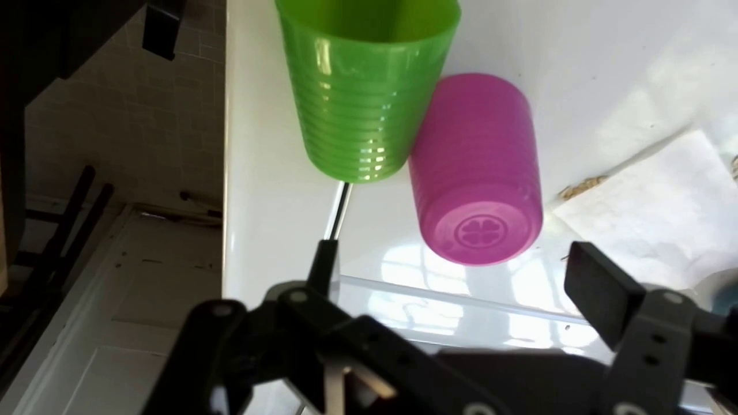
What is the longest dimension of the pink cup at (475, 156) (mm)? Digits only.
104
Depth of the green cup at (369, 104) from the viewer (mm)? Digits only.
171
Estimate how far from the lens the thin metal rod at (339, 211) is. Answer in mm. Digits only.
319
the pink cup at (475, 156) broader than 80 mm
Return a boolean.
false
